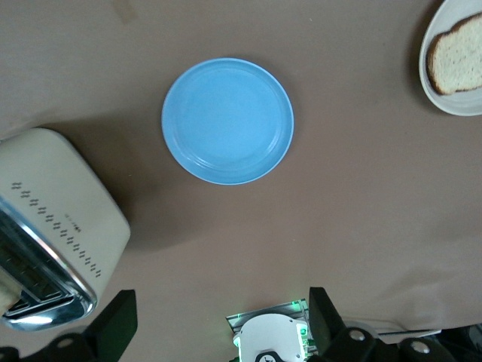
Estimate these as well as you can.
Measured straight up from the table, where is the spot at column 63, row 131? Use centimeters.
0.0 cm
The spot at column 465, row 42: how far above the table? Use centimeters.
1.5 cm
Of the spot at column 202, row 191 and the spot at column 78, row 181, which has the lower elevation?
The spot at column 202, row 191
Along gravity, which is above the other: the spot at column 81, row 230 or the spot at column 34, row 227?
The spot at column 34, row 227
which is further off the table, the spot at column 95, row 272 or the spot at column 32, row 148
The spot at column 95, row 272
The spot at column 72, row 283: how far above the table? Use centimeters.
17.7 cm
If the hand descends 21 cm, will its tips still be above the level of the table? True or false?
True
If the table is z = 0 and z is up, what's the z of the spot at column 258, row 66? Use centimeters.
2.4 cm
